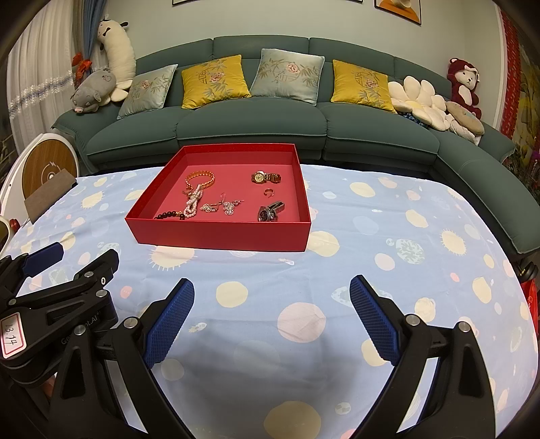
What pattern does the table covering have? It has scattered round dots on a pale bluish background.
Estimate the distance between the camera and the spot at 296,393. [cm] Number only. 13.1
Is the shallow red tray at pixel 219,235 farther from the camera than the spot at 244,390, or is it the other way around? shallow red tray at pixel 219,235
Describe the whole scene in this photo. A living room has a long dark green sofa with cushions and plush toys along the back. In front of it is a table with a spotted cover, holding a red open box with several pieces of jewelry inside. Black gripper parts reach in from the bottom of the view.
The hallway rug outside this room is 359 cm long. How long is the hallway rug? 359 cm
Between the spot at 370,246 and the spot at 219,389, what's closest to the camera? spot at 219,389
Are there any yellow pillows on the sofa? Yes, there are.
